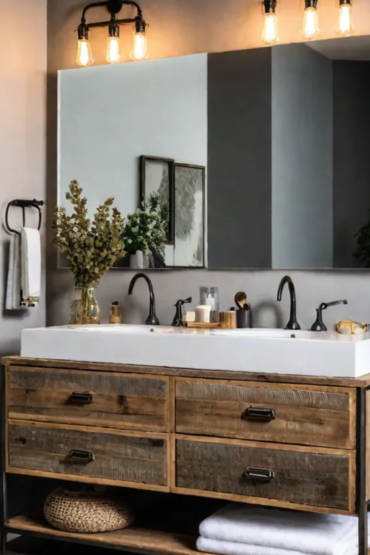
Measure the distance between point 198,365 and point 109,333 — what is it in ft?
1.18

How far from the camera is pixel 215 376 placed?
268 cm

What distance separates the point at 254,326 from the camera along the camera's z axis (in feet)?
10.5

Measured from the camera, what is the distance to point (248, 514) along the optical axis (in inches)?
110

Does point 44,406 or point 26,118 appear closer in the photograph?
point 44,406

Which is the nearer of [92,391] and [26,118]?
[92,391]

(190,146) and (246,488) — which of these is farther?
(190,146)

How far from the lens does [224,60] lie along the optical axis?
3236 mm

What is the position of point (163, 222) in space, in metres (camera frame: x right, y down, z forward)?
(-0.09, -0.22, 3.38)

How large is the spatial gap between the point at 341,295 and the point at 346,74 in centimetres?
81

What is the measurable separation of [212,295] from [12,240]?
32.5 inches

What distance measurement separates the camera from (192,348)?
275 cm

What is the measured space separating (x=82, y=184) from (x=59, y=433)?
113 cm

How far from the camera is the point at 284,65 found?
3.12m

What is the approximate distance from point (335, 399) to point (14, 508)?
1.59 m

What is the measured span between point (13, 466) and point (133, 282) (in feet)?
2.79

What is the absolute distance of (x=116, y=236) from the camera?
3274mm

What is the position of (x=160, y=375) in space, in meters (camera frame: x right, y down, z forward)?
(-0.08, 0.33, 2.77)

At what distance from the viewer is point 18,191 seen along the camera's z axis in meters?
3.44

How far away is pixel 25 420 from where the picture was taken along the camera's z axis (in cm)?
300

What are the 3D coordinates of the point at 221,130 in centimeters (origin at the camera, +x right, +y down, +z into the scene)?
(14, -57, 323)
